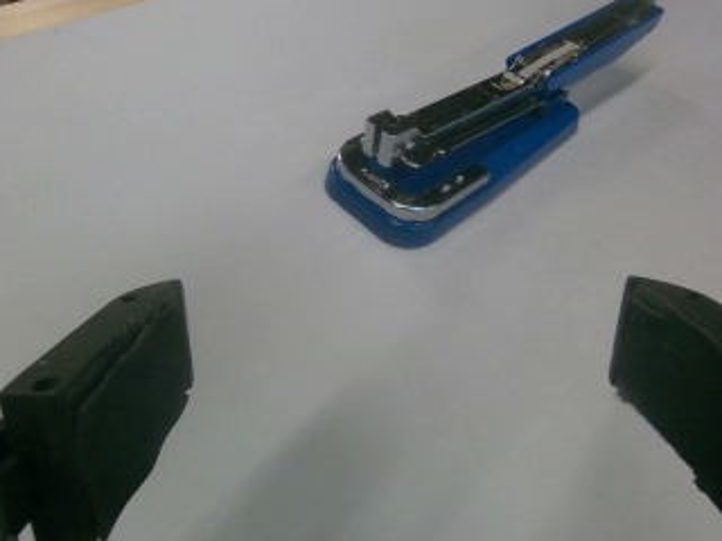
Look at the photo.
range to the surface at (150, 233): 8 inches
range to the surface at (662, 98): 11 inches
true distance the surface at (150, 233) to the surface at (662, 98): 11 inches
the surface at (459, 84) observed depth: 11 inches
